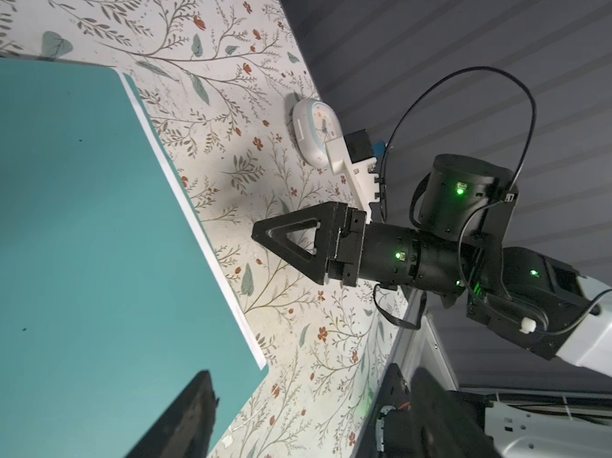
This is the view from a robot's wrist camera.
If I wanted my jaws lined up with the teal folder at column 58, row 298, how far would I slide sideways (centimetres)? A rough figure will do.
Left: 17 centimetres.
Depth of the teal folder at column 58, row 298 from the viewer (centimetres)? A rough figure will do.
20 centimetres.
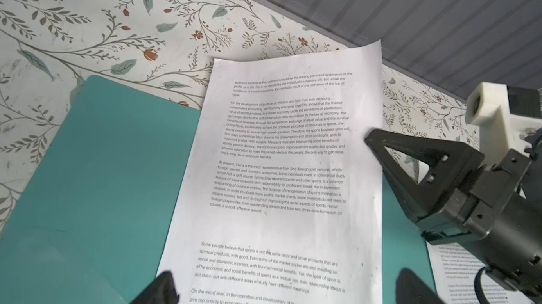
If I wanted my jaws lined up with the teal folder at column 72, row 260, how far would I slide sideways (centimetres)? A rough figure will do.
Left: 17 centimetres.
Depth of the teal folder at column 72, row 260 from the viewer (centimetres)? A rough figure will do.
21 centimetres.
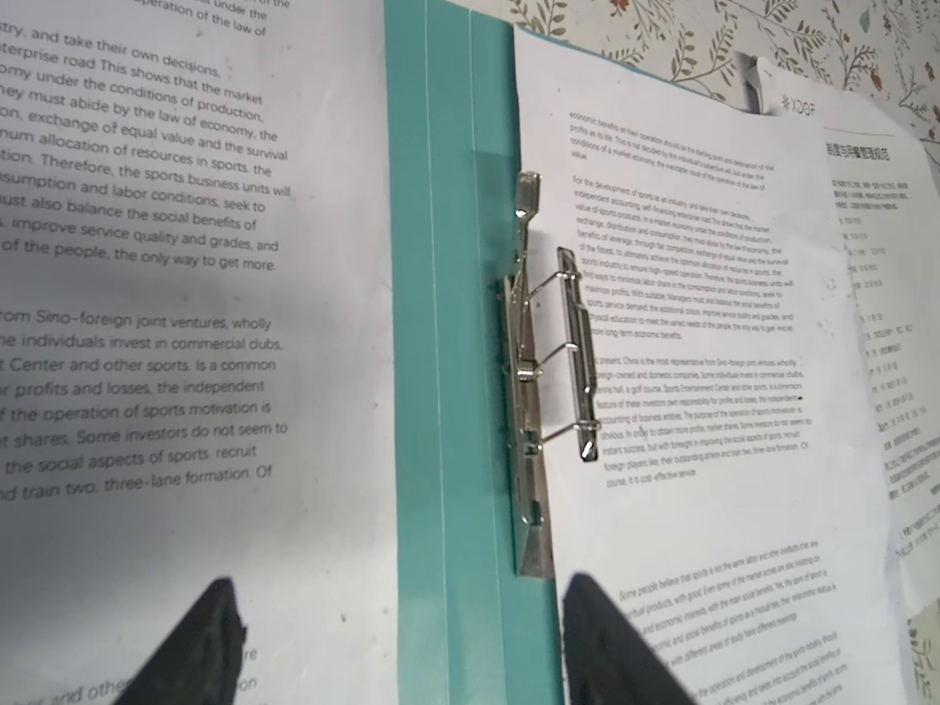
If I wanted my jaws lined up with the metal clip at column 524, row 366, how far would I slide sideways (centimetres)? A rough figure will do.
Right: 5 centimetres.
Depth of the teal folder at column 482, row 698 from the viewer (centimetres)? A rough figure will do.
17 centimetres.
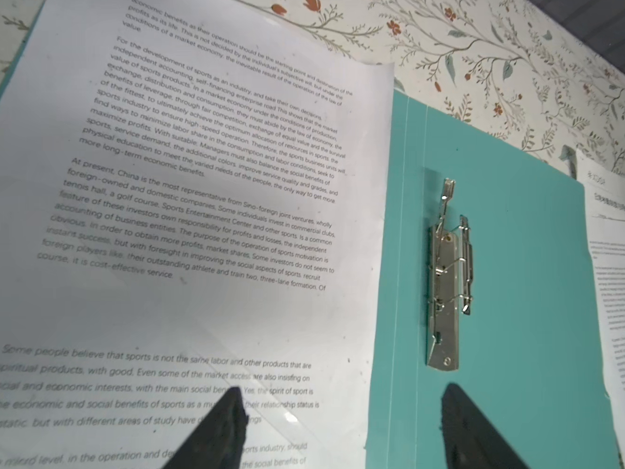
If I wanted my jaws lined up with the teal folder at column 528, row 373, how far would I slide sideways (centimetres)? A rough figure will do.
Right: 16 centimetres.
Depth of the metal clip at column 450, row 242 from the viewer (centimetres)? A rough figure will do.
24 centimetres.
